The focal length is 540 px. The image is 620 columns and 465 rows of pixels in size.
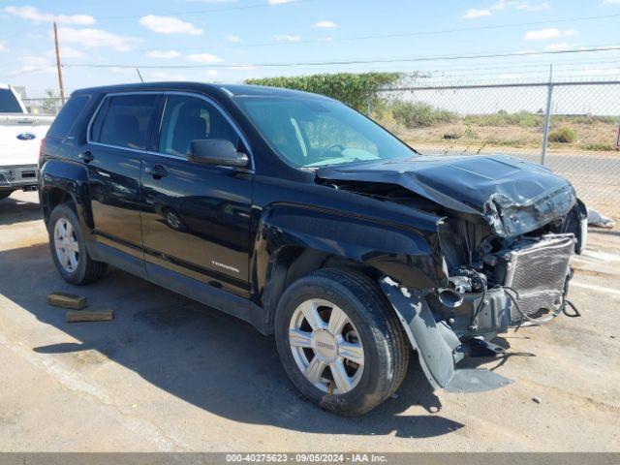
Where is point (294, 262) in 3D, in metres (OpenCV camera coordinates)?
(-0.10, 0.19, 3.40)

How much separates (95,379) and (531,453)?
2.72 m

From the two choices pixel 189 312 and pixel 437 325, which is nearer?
pixel 437 325

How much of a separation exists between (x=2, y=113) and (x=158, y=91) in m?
6.63

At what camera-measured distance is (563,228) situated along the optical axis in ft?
13.0

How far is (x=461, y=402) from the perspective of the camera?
3334mm

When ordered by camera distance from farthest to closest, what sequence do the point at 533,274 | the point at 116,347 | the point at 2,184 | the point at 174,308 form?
the point at 2,184 → the point at 174,308 → the point at 116,347 → the point at 533,274

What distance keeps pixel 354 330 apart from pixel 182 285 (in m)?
1.61

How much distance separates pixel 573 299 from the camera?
4.96m

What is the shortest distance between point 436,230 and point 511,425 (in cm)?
128

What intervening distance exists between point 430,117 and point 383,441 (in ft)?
35.6

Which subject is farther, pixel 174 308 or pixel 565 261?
pixel 174 308

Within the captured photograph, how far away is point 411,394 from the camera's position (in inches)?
134

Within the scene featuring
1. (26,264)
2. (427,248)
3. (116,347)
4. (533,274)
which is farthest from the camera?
(26,264)

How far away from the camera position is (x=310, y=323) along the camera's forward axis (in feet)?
10.5

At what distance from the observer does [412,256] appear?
2.77m

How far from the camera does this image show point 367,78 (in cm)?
2155

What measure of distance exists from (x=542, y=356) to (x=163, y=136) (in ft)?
10.9

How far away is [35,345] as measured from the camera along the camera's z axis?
410 centimetres

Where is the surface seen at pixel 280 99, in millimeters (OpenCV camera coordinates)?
(-232, -1044, 4203)

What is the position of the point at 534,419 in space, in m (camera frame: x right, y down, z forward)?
(1.31, 1.10, 3.13)

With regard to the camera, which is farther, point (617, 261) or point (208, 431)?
point (617, 261)

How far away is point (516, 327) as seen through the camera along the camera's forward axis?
11.2 feet
